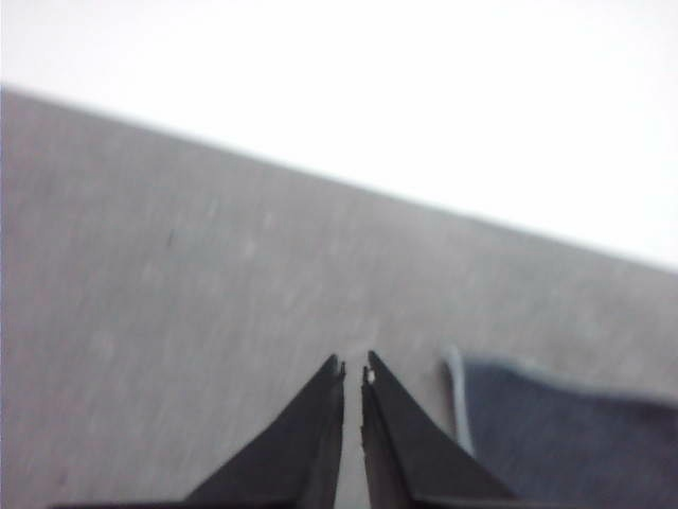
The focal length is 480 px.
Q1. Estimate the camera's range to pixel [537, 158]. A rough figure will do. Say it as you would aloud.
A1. seventy-six centimetres

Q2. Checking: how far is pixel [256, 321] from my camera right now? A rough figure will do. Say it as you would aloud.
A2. forty centimetres

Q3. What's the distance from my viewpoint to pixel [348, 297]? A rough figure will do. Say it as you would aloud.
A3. forty-eight centimetres

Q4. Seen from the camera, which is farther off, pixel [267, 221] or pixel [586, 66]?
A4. pixel [586, 66]

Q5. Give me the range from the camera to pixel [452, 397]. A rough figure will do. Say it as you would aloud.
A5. thirty-nine centimetres

